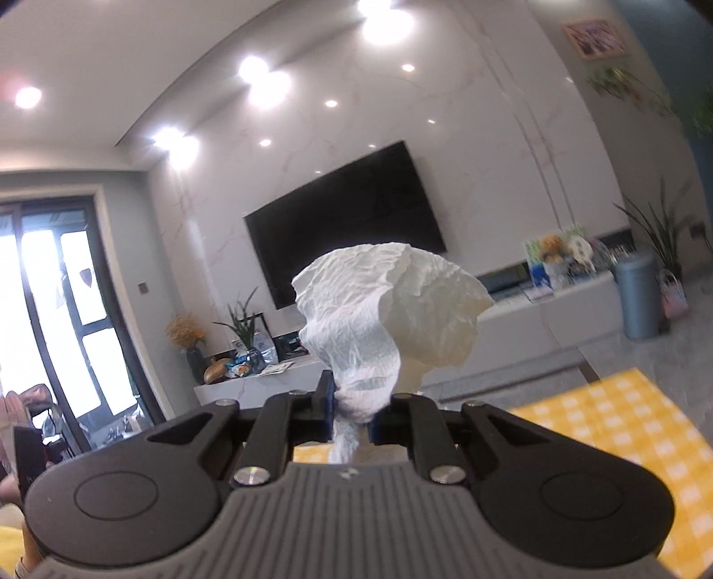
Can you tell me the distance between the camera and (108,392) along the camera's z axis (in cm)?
245.0

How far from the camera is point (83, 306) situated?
7.586 ft

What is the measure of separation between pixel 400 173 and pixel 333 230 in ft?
1.769

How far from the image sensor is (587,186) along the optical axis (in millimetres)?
1528

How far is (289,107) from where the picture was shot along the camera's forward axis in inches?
81.30

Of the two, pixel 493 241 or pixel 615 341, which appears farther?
pixel 493 241

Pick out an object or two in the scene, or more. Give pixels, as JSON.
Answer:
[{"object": "white tissue", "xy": [388, 307]}]

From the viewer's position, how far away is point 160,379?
2.559 metres

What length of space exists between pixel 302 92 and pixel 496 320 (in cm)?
195.3

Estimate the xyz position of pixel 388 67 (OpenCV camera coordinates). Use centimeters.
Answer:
(23.6, -150.3, 177.0)

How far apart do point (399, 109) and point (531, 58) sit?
955 mm

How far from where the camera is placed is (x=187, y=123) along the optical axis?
2354 mm

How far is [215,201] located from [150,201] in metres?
0.972

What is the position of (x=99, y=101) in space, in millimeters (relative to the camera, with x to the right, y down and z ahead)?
(-1862, -1464, 1589)

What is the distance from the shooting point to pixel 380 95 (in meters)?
1.840

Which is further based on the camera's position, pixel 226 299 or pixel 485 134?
pixel 226 299

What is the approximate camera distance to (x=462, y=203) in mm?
1830

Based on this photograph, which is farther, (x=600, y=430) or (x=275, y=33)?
(x=275, y=33)
